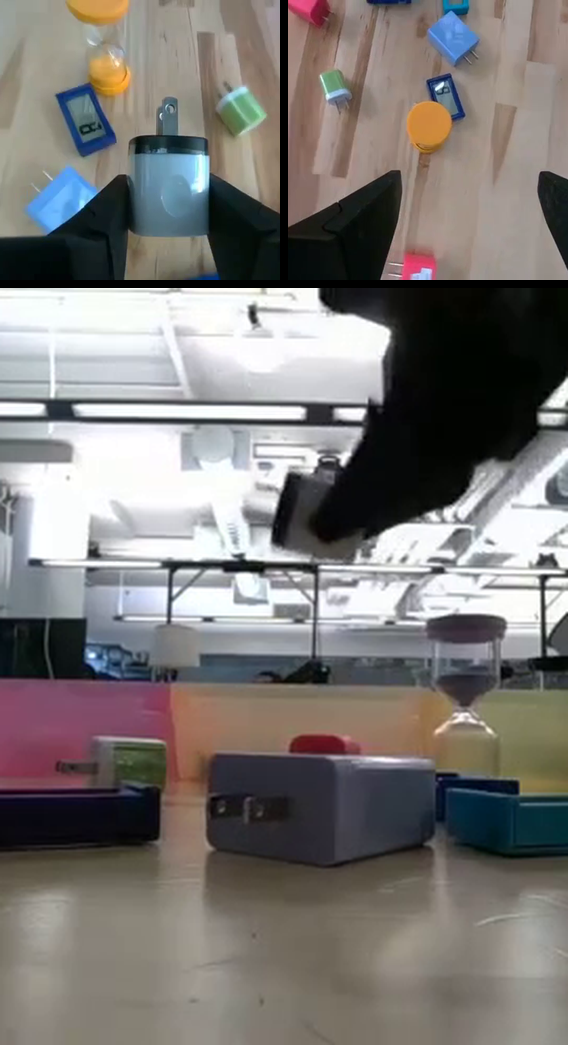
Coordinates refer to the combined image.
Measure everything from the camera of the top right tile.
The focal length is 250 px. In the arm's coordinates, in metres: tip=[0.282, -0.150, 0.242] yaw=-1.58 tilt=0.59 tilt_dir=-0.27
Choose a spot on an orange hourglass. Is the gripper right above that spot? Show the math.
Orange hourglass: at (430, 126)
Spot straight below the gripper: (424, 193)
Offset right in the picture ~ -0.006 m (measured parallel to the ground, though from here the point appears right of the landing spot)
Offset up in the picture ~ 0.062 m
Picture right, in the arm's axes = (cos(yaw), sin(yaw)) = (cos(-1.58), sin(-1.58)) = (-0.009, -1.000)
Picture up, in the arm's axes = (-sin(yaw), cos(yaw)) = (1.000, -0.009)
Move = offset right * picture right + offset up * picture up = -0.006 * (-0.009, -1.000) + 0.062 * (1.000, -0.009) = (0.062, 0.005) m
Goal = tip + move = (0.282, -0.150) + (0.062, 0.005) = (0.344, -0.145) m
Distance to move = sqrt(0.062**2 + 0.005**2) = 0.062 m
Lined up (within 0.02 m)? 0.062 >= 0.02, so no
